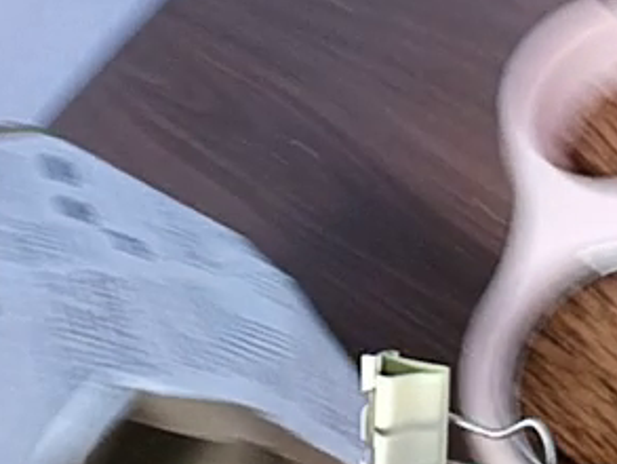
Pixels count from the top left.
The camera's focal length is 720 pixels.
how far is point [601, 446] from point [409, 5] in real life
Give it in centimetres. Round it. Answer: 38 cm
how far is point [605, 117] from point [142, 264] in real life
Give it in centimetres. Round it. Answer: 27 cm
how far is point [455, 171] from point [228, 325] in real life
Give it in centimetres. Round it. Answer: 22 cm
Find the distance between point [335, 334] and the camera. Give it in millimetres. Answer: 435 mm
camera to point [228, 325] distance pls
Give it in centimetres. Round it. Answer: 28 cm
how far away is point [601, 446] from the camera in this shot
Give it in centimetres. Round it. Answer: 29 cm
